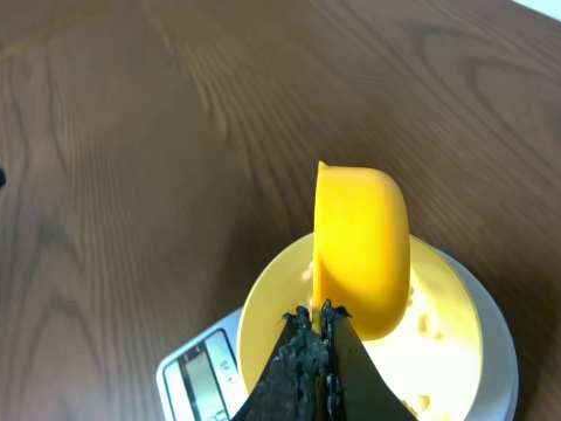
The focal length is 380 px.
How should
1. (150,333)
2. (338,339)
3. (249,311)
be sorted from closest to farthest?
(338,339)
(249,311)
(150,333)

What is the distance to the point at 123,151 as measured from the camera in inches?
18.20

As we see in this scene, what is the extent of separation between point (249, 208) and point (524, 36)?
32.7 cm

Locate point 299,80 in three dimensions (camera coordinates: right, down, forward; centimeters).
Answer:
(2.3, -15.0, 43.4)

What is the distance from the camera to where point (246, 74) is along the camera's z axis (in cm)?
47.3

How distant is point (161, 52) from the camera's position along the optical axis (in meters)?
0.568

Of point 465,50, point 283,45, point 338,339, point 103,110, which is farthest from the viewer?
point 103,110

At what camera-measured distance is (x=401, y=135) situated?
1.134 ft

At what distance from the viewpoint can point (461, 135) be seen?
325 millimetres

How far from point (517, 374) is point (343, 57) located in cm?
36.0

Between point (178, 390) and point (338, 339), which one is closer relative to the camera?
point (338, 339)

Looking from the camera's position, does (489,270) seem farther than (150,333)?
No

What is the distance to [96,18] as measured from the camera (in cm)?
71.2

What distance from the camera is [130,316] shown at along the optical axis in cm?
33.1

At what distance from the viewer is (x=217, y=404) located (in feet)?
0.817

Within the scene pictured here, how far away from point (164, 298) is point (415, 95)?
302 mm

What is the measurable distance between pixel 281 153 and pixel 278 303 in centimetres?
19.2

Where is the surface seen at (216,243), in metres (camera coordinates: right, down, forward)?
(-0.056, 0.030, 0.344)

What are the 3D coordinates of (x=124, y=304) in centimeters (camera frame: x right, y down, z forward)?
(-13.5, 8.2, 33.9)

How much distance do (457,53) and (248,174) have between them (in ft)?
0.827

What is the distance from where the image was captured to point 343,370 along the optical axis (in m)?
0.065

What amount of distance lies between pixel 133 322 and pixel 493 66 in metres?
0.408
